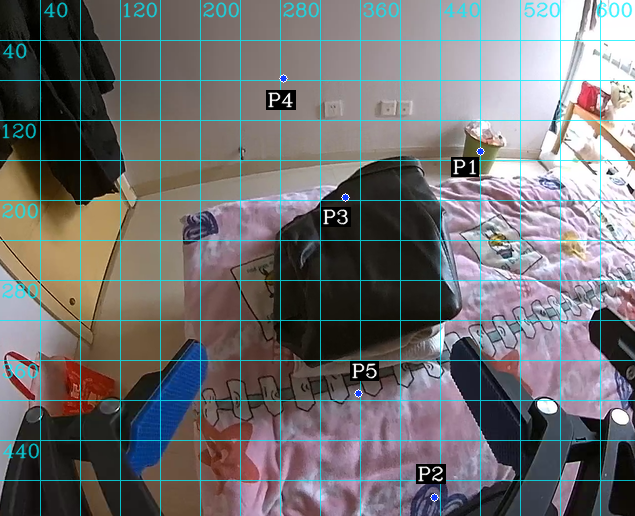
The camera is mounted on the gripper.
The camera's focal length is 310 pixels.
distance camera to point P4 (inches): 50.8
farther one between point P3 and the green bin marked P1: green bin marked P1
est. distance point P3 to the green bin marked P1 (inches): 51.7
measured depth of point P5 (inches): 19.8
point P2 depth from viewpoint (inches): 14.7
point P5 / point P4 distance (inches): 53.8
